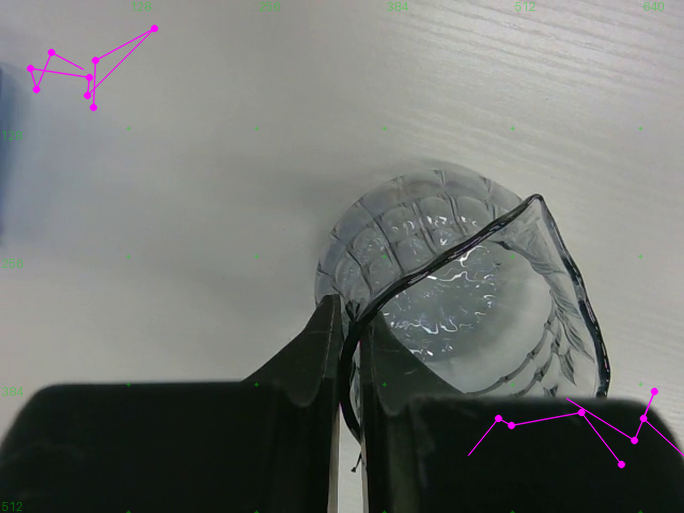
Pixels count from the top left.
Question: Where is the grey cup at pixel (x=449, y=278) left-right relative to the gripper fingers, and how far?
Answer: It comes to 4.4cm right.

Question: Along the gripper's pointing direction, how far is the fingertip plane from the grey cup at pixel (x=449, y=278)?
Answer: 3.0cm from the fingertips.

